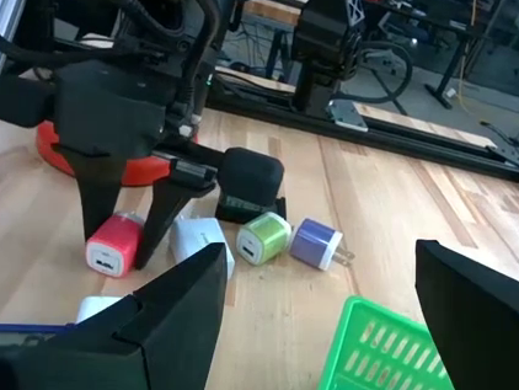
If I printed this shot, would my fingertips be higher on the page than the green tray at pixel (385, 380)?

yes

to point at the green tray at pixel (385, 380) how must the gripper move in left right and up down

right 4.6 centimeters, down 13.7 centimeters

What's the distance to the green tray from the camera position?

approximately 24.4 centimeters

